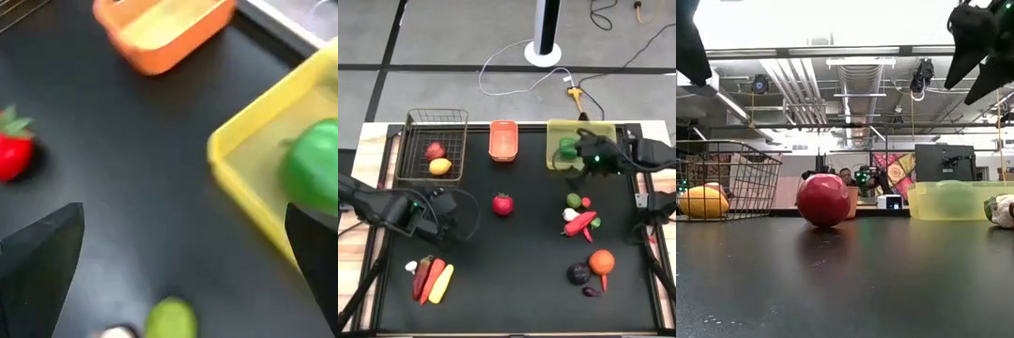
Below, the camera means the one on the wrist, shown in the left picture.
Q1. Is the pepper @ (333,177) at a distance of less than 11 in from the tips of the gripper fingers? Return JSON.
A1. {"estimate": true}

